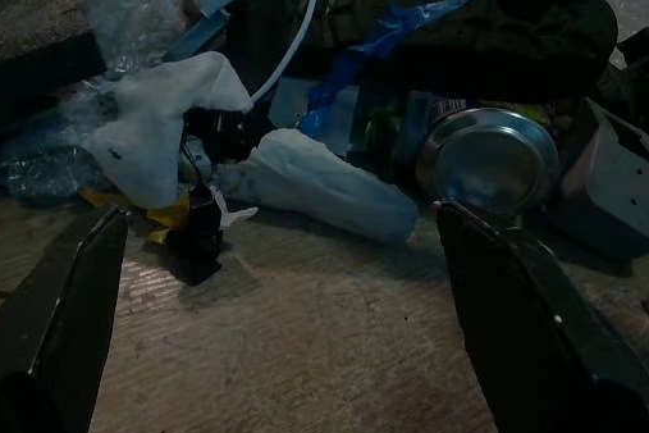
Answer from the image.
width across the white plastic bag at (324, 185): 3.1cm
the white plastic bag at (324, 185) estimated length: 7.8cm
